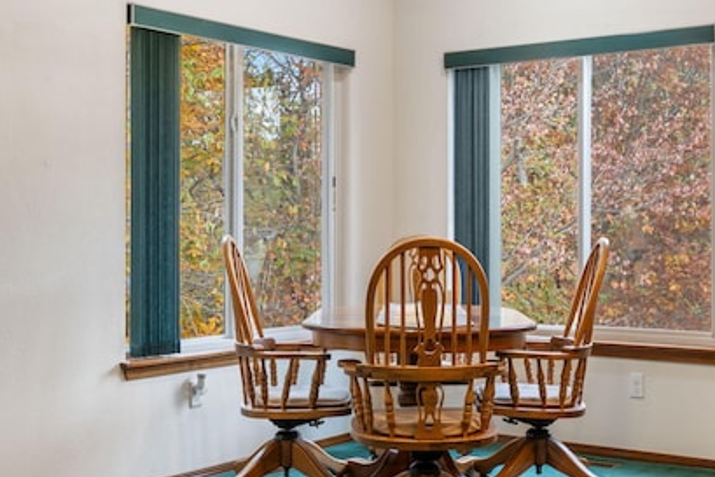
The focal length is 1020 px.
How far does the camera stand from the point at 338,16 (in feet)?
16.6

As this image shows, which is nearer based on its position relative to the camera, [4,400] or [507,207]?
[4,400]

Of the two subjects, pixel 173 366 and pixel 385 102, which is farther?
pixel 385 102

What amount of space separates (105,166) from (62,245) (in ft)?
1.18

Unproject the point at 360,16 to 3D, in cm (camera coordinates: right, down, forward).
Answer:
(2, -113, 520)

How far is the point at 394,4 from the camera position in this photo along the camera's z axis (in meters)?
5.39

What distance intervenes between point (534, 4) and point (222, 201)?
1.78m

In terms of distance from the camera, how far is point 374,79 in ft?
17.3

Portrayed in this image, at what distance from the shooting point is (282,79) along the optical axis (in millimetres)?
4888

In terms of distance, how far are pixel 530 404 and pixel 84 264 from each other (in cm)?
175

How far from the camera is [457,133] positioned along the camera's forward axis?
5.15m

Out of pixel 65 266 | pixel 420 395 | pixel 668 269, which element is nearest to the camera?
pixel 420 395

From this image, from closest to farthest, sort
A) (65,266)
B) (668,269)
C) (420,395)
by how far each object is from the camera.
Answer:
1. (420,395)
2. (65,266)
3. (668,269)

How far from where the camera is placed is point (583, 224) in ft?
15.7

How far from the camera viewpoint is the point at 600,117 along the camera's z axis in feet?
15.6

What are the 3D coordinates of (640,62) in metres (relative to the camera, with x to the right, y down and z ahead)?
(1.31, -0.81, 4.62)

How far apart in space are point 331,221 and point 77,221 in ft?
5.10

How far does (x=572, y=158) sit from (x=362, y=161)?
107 cm

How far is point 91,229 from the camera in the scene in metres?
3.94

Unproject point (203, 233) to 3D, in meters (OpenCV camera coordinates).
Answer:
(-0.67, -0.02, 4.49)

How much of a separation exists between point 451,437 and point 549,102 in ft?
7.44

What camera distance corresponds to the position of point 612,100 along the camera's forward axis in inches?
186
